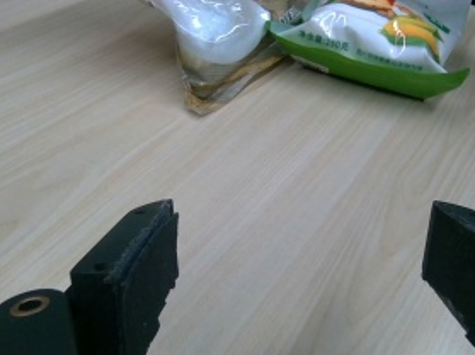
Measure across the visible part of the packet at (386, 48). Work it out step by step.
Real size ~ 12.2 cm
Opposite edges: (285, 48), (452, 48)
Apparent size = 452 - 285 = 167 px
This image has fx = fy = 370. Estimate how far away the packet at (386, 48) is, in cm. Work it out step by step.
Depth = focal length * real size / apparent size = 370 * 12.2 / 167 = 27.0 cm
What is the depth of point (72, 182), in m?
0.21
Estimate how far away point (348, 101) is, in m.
0.27
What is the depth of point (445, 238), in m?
0.09
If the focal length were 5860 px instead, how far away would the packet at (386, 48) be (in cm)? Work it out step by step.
Depth = focal length * real size / apparent size = 5860 * 12.2 / 167 = 428.1 cm
